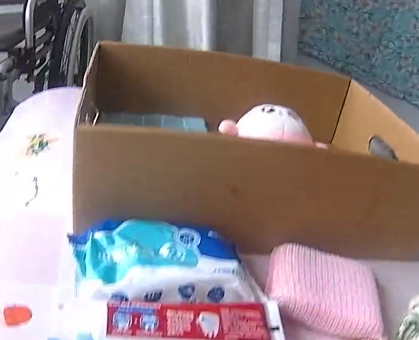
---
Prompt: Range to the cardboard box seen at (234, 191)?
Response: The depth of the cardboard box seen at (234, 191) is 35.3 centimetres.

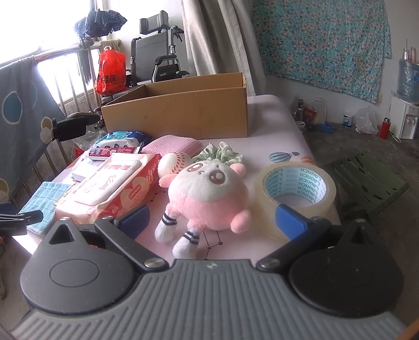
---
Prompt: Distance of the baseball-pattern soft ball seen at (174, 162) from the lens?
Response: The depth of the baseball-pattern soft ball seen at (174, 162) is 28.5 centimetres.

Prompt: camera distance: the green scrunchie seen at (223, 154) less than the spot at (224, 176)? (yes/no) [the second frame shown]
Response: No

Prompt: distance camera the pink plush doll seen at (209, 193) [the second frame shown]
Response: The pink plush doll seen at (209, 193) has a depth from the camera of 20.4 centimetres.

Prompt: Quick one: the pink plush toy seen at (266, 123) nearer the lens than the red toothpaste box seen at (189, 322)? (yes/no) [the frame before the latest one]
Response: No

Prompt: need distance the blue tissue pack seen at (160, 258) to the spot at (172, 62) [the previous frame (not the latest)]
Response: The estimated distance from the spot at (172, 62) to the blue tissue pack seen at (160, 258) is 34.5 centimetres.

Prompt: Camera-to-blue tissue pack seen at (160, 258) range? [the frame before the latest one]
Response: The estimated depth of the blue tissue pack seen at (160, 258) from the camera is 29.8 centimetres.

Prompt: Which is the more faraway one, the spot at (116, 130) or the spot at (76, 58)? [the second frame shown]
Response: Checking the spot at (116, 130) against the spot at (76, 58), the farther from the camera turns out to be the spot at (76, 58).

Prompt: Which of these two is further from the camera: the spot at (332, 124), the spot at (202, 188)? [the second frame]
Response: Between the spot at (332, 124) and the spot at (202, 188), the more distant from the lens is the spot at (332, 124).

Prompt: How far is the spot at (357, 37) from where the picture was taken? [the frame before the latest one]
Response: The picture puts the spot at (357, 37) at a depth of 169.4 centimetres.

